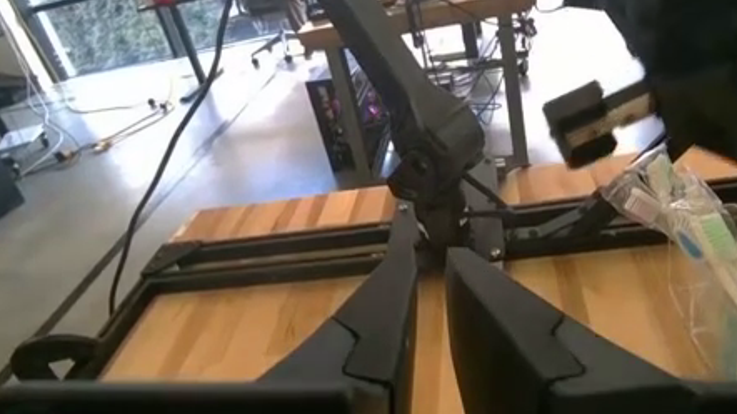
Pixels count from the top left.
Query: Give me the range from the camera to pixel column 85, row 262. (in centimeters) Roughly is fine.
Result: 260 cm
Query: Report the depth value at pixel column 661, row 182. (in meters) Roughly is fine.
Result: 0.34 m
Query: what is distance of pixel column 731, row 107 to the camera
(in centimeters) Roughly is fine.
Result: 26 cm
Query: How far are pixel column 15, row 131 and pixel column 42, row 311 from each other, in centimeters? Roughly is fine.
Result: 262 cm
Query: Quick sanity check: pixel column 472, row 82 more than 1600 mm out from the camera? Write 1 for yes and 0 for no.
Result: 1
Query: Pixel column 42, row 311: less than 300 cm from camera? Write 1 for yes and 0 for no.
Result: 1
